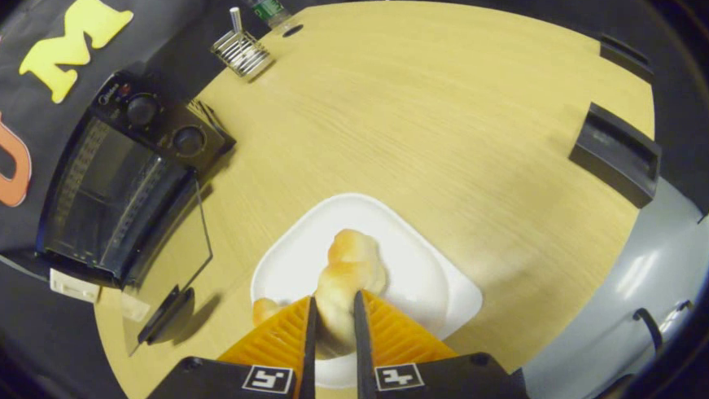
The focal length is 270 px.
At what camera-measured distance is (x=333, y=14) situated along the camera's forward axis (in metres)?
0.38

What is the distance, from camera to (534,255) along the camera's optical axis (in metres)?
0.12

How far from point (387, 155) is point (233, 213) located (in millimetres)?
171

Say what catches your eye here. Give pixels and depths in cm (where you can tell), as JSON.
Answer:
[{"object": "golden bread roll", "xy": [347, 274], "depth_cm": 14.3}, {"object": "oven", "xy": [124, 177]}, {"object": "bottle", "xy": [260, 1]}, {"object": "white plate", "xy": [427, 278], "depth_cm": 14.8}, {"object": "small metal rack", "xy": [242, 51], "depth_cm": 35.7}]

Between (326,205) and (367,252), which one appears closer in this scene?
(367,252)

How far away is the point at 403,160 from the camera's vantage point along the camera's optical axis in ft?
0.63

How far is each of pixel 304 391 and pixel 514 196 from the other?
0.16 metres

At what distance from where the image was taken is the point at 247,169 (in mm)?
273

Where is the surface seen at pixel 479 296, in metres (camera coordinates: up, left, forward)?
(-0.064, -0.074, 0.131)

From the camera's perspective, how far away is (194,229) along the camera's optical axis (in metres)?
0.27

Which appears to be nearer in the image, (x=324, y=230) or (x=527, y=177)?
(x=527, y=177)

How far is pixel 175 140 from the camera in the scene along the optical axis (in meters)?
0.23

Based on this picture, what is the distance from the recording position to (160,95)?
193 mm

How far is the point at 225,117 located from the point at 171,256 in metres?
0.26

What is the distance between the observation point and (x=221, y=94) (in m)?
0.42

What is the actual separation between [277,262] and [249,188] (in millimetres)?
105

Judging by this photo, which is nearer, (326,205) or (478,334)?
(478,334)

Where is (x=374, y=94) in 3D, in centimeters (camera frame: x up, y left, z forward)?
(11.5, -2.1, 23.5)
